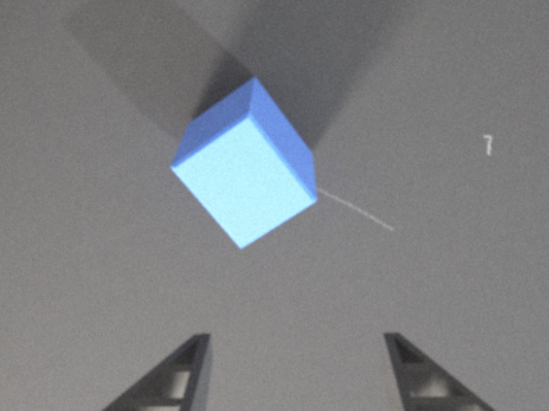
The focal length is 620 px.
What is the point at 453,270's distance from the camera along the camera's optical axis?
308mm

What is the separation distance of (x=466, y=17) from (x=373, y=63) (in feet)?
0.14

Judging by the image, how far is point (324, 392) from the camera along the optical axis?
0.34 m

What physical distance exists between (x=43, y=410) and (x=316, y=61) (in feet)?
0.81

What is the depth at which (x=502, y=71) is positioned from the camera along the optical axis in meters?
0.26

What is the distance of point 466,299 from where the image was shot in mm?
316

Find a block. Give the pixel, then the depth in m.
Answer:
[246,164], 0.230 m

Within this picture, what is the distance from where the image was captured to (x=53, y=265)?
12.23 inches

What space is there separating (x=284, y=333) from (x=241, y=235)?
0.10 meters

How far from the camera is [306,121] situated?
0.28m

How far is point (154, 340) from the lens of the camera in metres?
0.33

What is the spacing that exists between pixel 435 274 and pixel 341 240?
52 mm

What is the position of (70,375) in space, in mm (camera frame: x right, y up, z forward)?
(-110, -92, 342)

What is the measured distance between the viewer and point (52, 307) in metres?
0.32

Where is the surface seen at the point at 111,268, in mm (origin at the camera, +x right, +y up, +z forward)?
(-80, -31, 311)
